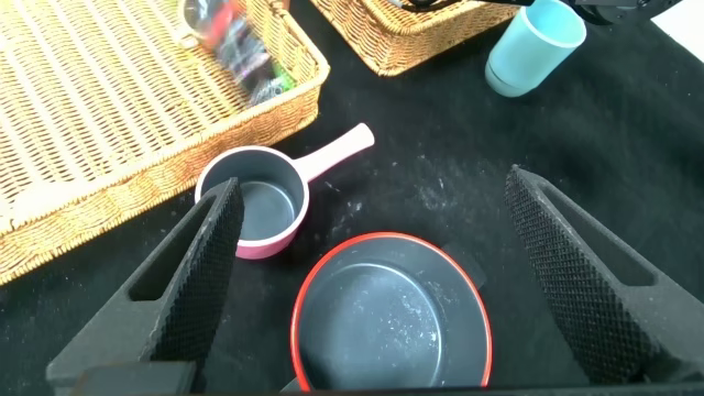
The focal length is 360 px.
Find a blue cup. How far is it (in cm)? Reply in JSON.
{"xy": [526, 58], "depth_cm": 40.7}
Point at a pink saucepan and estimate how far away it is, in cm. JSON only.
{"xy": [275, 176], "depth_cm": 32.8}
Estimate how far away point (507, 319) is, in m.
0.335
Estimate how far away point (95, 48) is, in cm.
36.2
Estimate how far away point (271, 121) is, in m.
0.327
